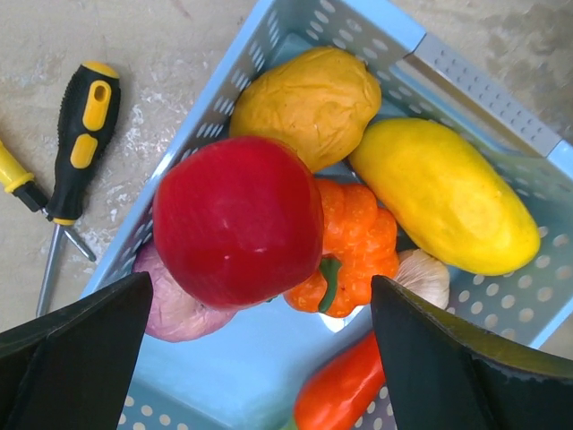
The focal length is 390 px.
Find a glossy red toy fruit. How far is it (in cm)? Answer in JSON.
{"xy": [238, 217], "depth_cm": 14.4}
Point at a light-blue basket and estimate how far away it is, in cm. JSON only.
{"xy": [214, 382], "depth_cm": 29.4}
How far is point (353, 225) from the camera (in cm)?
21.3
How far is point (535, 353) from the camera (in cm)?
7.5
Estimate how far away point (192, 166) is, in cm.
15.3
